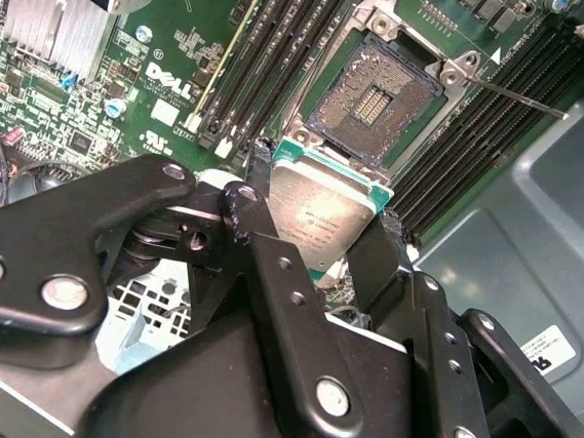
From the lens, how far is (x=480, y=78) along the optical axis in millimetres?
216

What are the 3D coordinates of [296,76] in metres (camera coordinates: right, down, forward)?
(0.002, -0.076, 0.215)

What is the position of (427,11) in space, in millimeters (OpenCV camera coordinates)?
(67, -102, 199)

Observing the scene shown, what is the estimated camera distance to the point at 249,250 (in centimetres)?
8.8

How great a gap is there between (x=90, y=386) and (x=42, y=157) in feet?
0.762

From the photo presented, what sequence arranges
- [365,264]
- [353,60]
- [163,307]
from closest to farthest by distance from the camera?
[365,264]
[353,60]
[163,307]

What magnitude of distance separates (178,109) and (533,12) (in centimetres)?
19.0

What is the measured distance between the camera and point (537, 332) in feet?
0.580

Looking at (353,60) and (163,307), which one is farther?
(163,307)

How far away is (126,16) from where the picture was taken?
20.5cm

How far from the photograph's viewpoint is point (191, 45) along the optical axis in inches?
8.32

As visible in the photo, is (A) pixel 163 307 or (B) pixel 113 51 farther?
(A) pixel 163 307

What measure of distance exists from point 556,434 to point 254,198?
8.9 centimetres

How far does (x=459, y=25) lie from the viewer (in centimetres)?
20.2

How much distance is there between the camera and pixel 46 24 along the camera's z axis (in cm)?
19.9

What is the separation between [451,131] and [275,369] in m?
0.202

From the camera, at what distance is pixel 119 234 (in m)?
0.087

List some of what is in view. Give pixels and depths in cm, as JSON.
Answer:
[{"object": "thin lever", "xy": [517, 97], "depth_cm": 17.2}, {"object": "cpu", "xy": [324, 211], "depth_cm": 15.0}]
